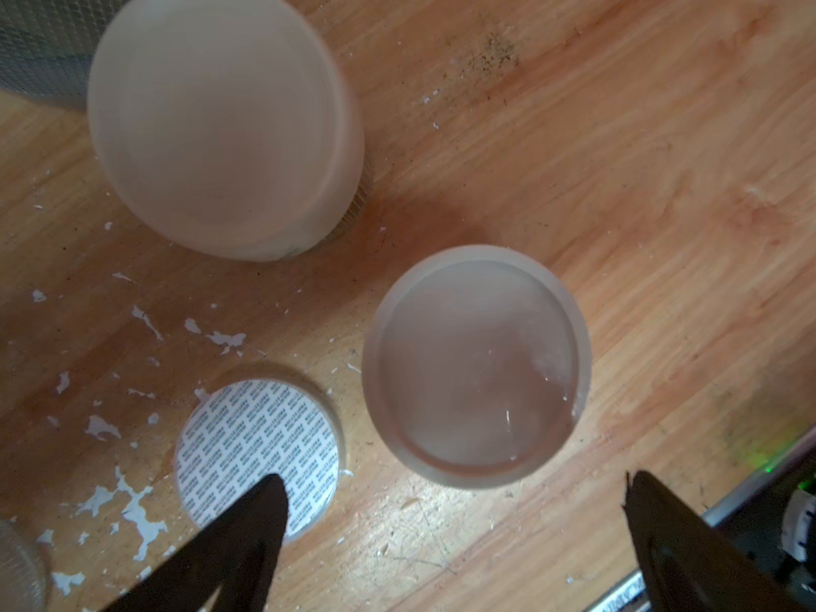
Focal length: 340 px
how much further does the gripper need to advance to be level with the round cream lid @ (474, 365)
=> Close to 0.041 metres.
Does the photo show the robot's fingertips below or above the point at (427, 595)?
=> In the photo, the robot's fingertips are above the point at (427, 595).
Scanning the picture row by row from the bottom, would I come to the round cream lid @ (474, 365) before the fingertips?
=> No.
